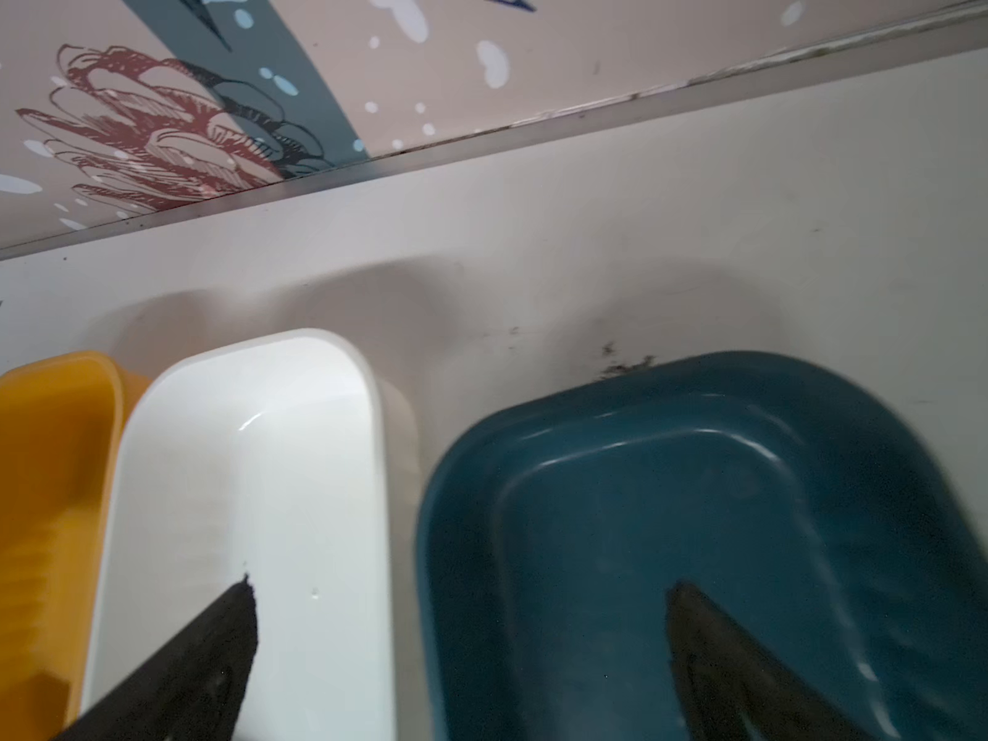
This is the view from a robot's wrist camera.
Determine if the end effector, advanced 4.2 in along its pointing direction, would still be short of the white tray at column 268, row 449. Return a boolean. True
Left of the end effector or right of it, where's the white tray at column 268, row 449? Left.
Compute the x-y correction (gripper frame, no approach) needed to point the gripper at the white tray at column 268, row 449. Left: 5.0 in; down: 3.0 in.
